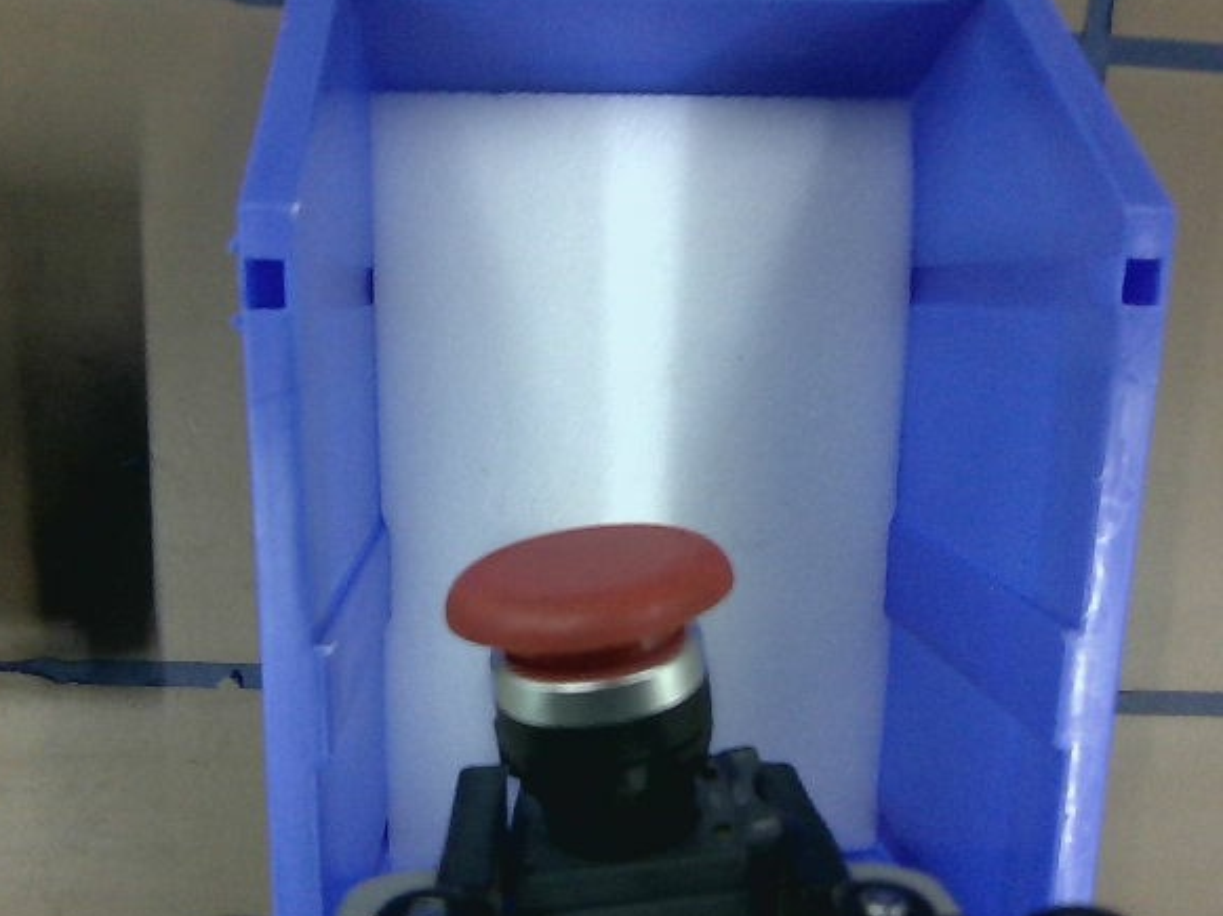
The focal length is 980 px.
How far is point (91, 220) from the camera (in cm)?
33.3
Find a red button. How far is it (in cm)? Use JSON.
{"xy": [598, 599], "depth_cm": 14.3}
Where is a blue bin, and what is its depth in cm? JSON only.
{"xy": [1043, 213], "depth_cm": 25.0}
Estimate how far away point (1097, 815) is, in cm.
24.5
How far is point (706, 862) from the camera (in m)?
0.131
